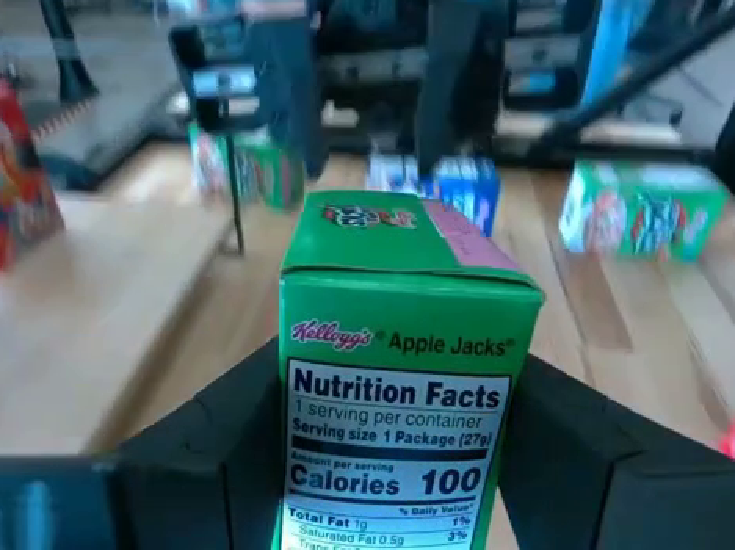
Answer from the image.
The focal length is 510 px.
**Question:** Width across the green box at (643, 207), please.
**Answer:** I'd estimate 0.085m.

